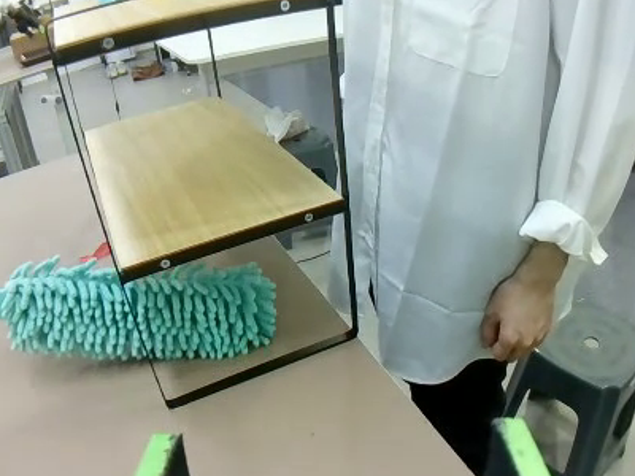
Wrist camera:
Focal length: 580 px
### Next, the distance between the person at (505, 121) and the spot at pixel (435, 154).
3.5 inches

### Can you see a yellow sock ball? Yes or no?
No

